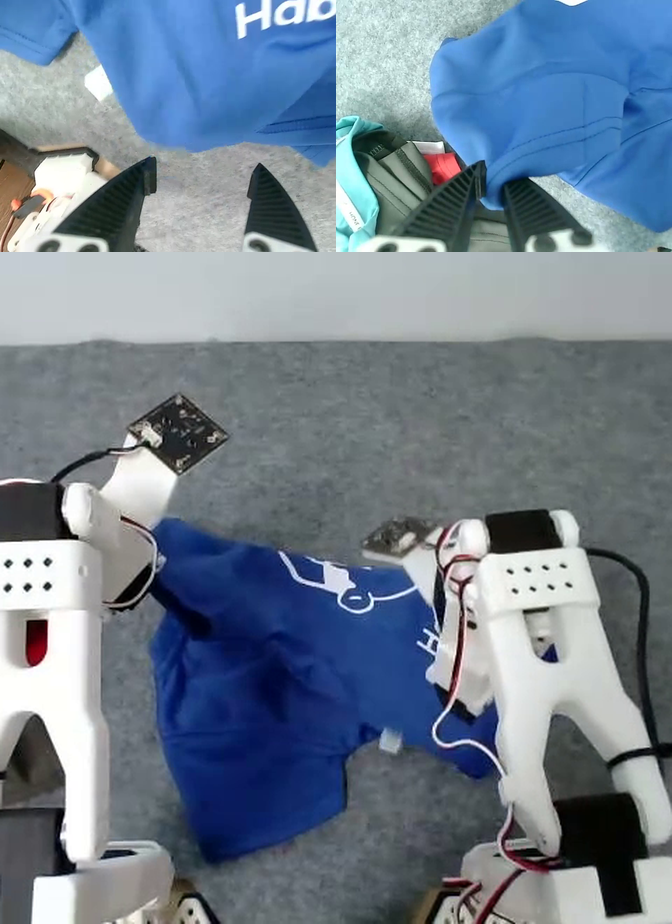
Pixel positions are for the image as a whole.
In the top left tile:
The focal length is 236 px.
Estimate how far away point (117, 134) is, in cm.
21.1
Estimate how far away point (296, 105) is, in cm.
16.2
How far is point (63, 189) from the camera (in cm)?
23.9
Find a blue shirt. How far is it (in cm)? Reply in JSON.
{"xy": [188, 74], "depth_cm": 16.1}
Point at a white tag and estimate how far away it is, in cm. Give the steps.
Location: (98, 83)
Endpoints: (90, 71), (107, 95)
Size in the image = sqrt((107 - 90)^2 + (95 - 71)^2) = 29 px
Physical size ≈ 2.2 cm
Depth = focal length * physical size / size in the image = 236 * 2.2 / 29 = 17.9 cm
